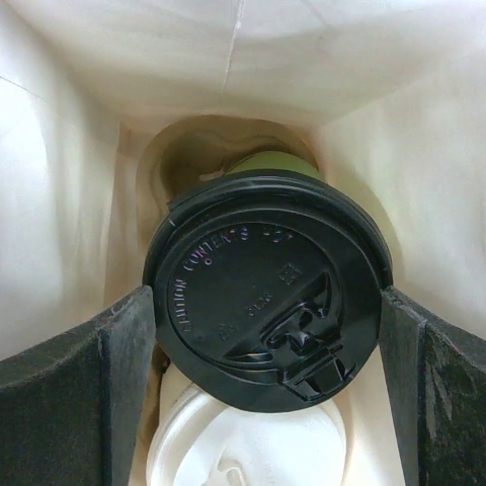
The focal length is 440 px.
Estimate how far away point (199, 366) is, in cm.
15.2
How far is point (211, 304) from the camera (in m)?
0.15
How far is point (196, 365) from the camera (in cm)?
15.2
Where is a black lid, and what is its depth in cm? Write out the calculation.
Location: (268, 273)
Edges: (235, 406), (293, 172)
Apparent size = √((293 - 235)² + (406 - 172)²) = 241 px
Actual size ≈ 8.4 cm
Depth = focal length × actual size / apparent size = 440 × 8.4 / 241 = 15.3 cm
